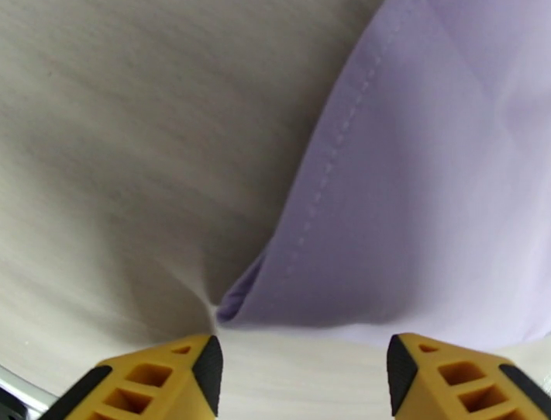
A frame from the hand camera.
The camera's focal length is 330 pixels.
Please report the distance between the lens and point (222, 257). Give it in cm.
About 9.0 cm
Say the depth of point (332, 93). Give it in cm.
About 7.8 cm
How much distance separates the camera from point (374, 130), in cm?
About 8.6 cm
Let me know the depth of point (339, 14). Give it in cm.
About 7.0 cm
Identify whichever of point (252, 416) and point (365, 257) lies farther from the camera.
Point (252, 416)
